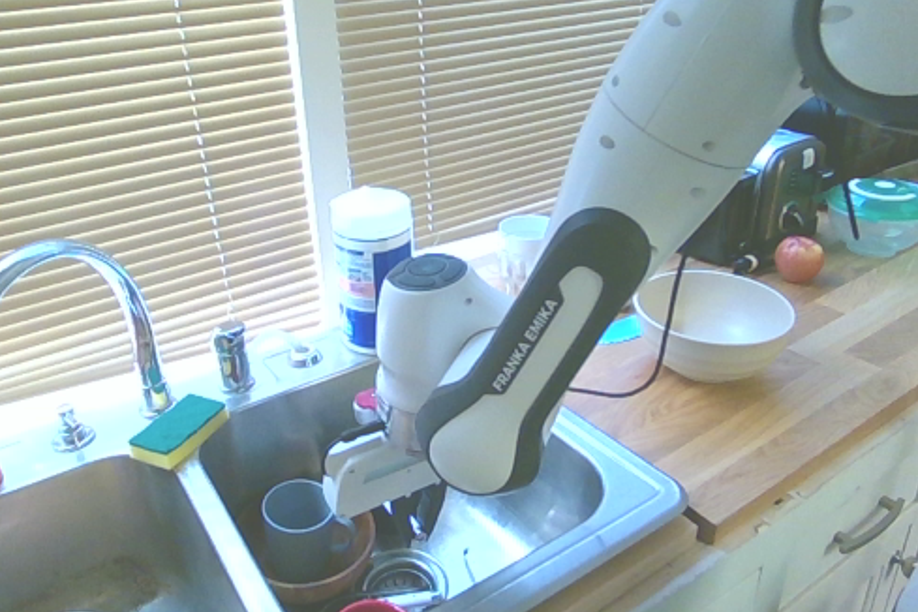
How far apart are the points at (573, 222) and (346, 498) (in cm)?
37.2
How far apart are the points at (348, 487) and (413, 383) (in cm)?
12.3
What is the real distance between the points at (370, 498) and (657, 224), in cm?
40.3
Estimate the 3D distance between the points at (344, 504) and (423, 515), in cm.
12.9
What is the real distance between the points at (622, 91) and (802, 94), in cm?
9.8
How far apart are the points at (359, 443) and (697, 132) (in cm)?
41.4
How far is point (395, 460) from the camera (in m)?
0.704
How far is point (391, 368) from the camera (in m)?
0.652
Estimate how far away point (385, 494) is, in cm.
71.6
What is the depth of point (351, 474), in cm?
67.8
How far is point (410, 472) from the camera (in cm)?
71.9
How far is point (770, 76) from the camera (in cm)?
41.1
